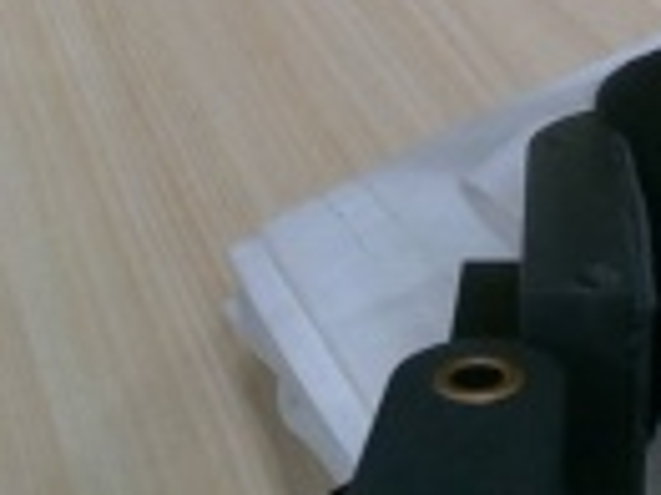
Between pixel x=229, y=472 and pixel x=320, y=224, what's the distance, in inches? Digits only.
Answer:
2.1
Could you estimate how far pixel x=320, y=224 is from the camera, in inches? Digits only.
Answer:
9.3
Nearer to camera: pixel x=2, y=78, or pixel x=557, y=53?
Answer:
pixel x=557, y=53
